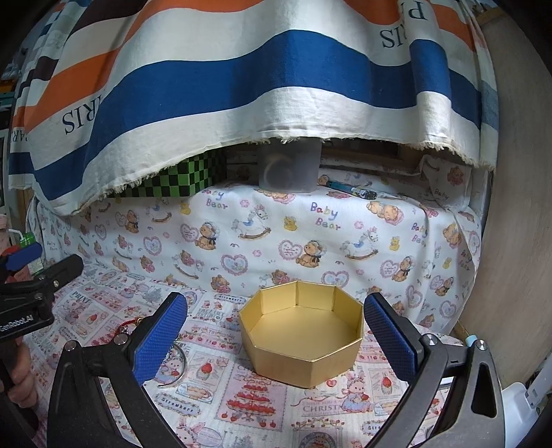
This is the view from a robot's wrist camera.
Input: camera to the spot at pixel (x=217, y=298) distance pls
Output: 0.266 m
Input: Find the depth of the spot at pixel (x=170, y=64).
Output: 0.136 m
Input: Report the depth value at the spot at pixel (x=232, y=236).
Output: 0.255 m
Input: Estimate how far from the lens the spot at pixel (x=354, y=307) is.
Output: 0.205 m
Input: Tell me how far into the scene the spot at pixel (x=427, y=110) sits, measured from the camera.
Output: 0.129 m
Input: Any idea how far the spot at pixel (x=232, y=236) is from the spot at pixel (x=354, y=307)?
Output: 0.164 m
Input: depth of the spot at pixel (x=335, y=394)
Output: 0.136 m
